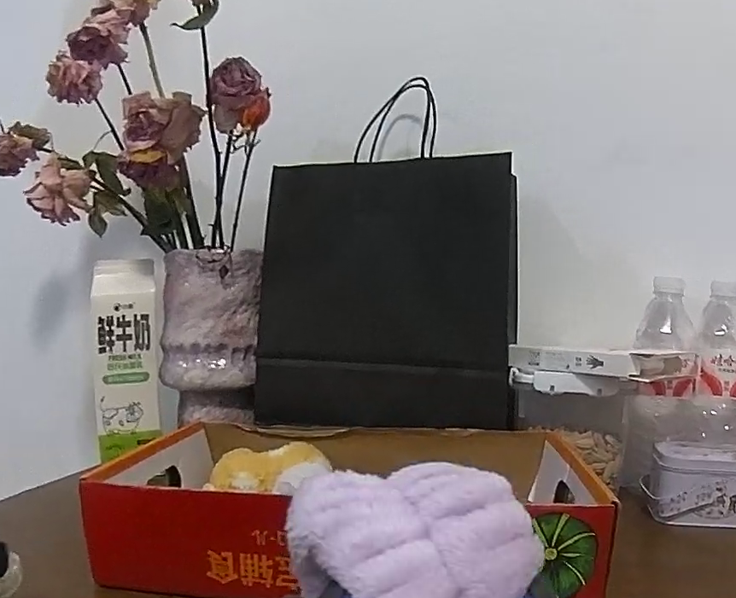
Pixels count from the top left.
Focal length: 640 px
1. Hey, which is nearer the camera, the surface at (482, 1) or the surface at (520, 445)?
surface at (520, 445)
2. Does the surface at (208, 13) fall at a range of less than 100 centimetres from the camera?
yes
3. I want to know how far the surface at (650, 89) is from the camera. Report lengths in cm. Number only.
62.8
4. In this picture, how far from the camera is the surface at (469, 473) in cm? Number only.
14.5
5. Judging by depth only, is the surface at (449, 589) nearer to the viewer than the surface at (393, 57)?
yes
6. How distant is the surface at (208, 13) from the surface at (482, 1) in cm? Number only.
33.6
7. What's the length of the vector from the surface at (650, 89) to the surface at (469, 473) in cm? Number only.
62.5
